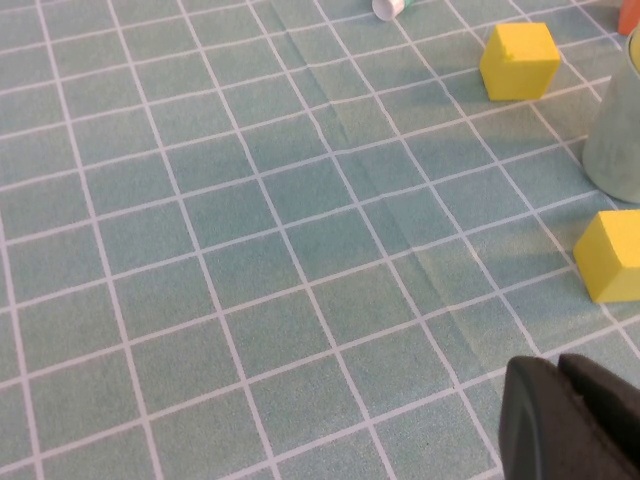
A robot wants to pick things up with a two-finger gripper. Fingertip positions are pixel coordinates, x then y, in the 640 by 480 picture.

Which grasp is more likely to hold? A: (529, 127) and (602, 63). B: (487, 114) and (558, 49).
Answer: B

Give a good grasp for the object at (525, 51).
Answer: [[476, 42], [555, 109]]

